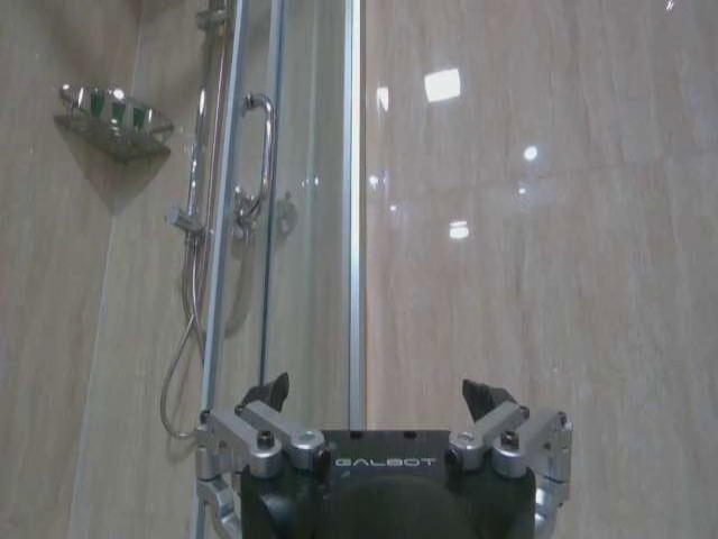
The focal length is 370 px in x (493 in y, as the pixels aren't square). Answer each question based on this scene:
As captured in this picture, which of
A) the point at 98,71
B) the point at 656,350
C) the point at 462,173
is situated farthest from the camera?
the point at 98,71

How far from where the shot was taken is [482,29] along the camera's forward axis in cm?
93.1

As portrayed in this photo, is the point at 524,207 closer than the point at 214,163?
Yes

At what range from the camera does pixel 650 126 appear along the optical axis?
774mm

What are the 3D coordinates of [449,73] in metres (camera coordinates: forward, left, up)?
(0.937, -0.227, 0.403)

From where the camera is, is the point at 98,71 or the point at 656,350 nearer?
the point at 656,350

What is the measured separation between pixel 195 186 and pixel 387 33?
0.646 m

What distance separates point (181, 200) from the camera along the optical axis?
108.1 centimetres

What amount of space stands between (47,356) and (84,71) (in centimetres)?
64.3

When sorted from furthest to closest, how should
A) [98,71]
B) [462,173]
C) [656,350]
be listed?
[98,71] > [462,173] > [656,350]

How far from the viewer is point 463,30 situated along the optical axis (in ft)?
3.107

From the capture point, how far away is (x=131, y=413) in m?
0.989

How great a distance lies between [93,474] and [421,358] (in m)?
0.920

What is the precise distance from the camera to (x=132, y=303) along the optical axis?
41.76 inches

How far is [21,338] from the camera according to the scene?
35.59 inches

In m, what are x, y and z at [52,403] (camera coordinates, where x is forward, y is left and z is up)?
(0.953, 0.821, -0.244)

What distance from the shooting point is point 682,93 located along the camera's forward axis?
76.6cm

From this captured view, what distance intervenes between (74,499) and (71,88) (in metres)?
0.866

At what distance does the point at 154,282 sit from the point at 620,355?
1.177 meters

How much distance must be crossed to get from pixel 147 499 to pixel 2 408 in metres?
0.368

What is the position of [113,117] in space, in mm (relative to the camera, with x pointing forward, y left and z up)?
(1056, 731, 360)

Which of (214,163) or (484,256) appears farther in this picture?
(214,163)

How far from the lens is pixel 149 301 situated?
1045 mm
